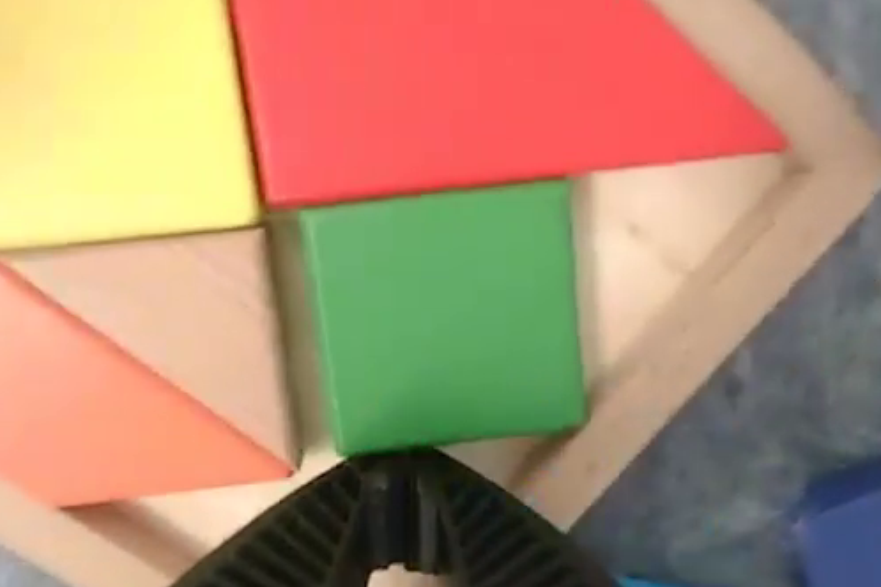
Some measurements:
- the green square width across: 3.6 cm
- the green square @ [439, 308] → the red triangle @ [451, 36] length: 3.5 cm
- measured depth of the red triangle: 10.0 cm
